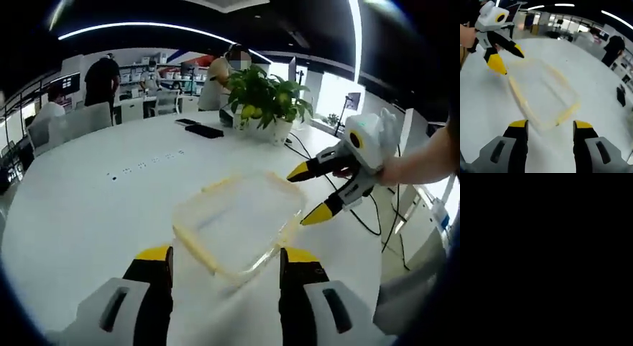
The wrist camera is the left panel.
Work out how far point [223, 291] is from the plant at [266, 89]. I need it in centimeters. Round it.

Roughly 59 cm.

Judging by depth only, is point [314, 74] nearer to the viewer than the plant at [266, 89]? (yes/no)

No

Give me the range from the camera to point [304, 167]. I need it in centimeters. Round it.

The camera is 23 cm from point [304, 167].

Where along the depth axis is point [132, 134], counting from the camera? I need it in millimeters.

Its depth is about 526 mm.

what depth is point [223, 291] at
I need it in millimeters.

144 mm from the camera.

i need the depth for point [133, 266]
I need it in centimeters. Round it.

Somewhere near 6 cm.

